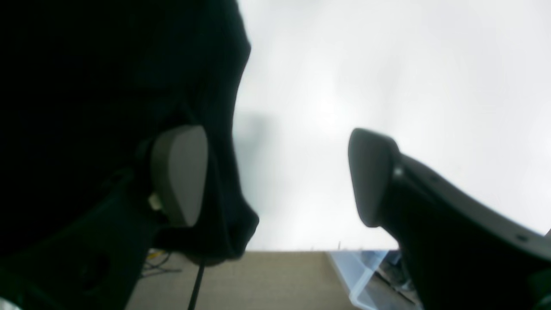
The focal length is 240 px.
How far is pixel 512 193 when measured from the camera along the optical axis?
266mm

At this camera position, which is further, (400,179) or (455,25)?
(455,25)

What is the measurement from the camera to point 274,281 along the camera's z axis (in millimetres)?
1083

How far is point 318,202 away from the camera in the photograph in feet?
0.76

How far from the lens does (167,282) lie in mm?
998

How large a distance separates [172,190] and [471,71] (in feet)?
0.93

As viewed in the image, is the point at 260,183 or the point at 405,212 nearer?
the point at 405,212

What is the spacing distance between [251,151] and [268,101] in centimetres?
4.6

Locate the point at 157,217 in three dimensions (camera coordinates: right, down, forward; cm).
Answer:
(-4.0, 2.1, 8.0)

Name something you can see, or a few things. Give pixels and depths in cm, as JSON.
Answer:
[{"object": "shirt", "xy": [107, 86], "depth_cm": 18.1}, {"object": "table", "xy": [365, 64], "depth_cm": 21.0}]

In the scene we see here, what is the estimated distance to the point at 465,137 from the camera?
0.24m

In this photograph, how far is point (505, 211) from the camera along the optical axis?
0.884 feet

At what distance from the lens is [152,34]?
178mm

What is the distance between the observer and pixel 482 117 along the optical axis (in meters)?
0.24

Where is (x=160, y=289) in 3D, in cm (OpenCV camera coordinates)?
(-49.1, 57.3, 99.9)

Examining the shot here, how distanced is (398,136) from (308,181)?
3.87 inches

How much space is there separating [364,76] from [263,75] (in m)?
0.09

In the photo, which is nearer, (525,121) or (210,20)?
(210,20)
